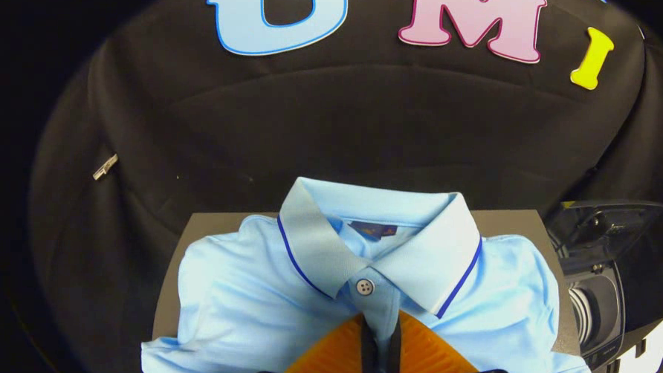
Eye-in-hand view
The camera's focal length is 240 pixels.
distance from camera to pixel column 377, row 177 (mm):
736
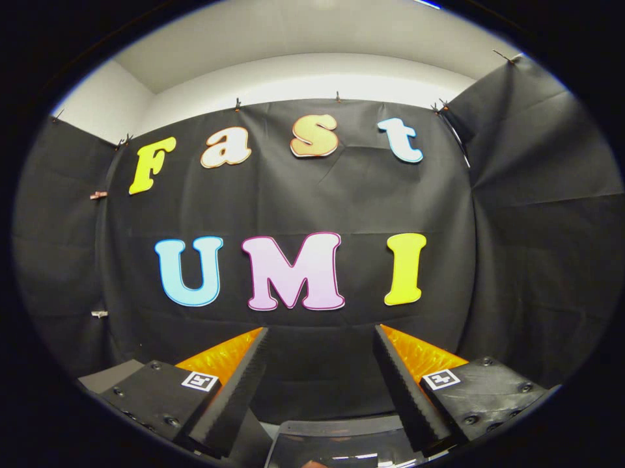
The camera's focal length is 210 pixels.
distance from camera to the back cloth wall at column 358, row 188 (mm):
767
